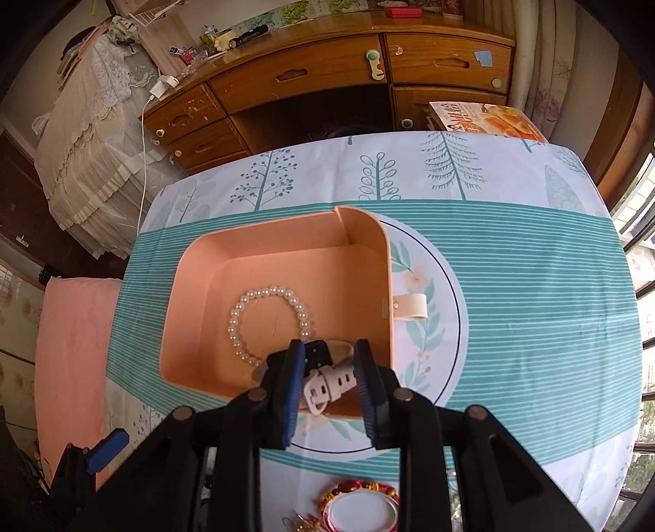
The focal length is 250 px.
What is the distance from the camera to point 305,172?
0.258 m

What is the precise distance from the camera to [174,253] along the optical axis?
0.887 ft

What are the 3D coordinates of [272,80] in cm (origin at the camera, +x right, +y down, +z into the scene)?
(-15.5, -55.2, 50.5)

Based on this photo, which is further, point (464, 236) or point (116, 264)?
point (116, 264)

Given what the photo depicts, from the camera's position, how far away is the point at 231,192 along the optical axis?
281 millimetres

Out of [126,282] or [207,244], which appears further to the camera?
[126,282]

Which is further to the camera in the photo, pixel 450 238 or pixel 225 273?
pixel 225 273

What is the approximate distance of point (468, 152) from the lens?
21.7 centimetres

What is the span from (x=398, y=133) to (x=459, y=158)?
7.8 centimetres

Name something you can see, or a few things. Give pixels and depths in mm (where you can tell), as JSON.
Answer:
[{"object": "white-strapped watch", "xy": [327, 382], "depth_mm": 120}, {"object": "red cord bracelet", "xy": [360, 503]}, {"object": "white pearl bracelet", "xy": [242, 303]}, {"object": "pink open box", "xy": [192, 262], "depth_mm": 204}, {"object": "printed booklet", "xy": [491, 119], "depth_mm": 351}]

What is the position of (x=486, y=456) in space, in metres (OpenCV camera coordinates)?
(0.042, 0.047, 0.045)

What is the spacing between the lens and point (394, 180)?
0.732 feet

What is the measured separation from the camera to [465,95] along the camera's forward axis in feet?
1.472

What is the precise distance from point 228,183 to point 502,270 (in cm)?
32.1

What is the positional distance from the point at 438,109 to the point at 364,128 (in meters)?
0.558

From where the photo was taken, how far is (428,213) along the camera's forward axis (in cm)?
20.1

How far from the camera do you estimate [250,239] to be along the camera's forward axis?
20.2 centimetres

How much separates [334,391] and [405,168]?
0.703 ft
